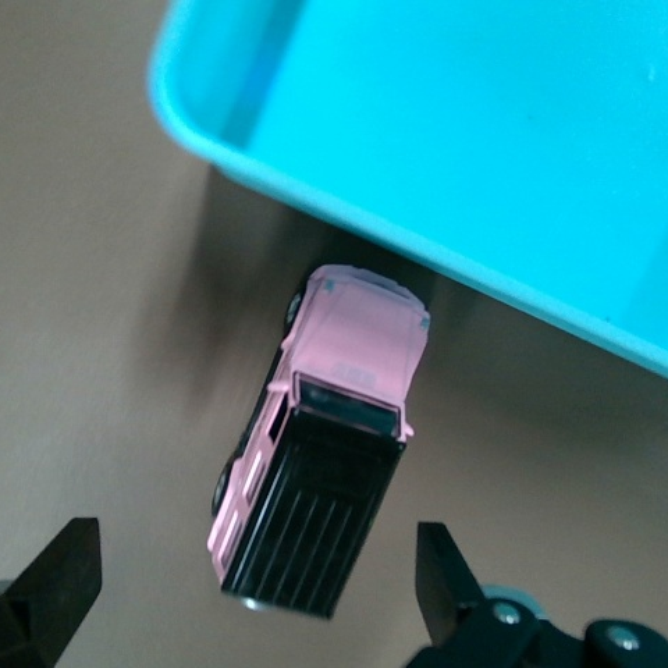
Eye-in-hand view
- the turquoise bin at <537, 149> offset from the gripper tips along pointing direction (cm): 7.9
- fingertip line-up move for the pink jeep toy at <302, 483> (cm; use signs: + is right and up): [+1.2, +0.8]
- EE vertical move in image to aim at the turquoise bin at <537, 149>: up
- the turquoise bin at <537, 149> sideways correction (cm; count right as positive): +11.4
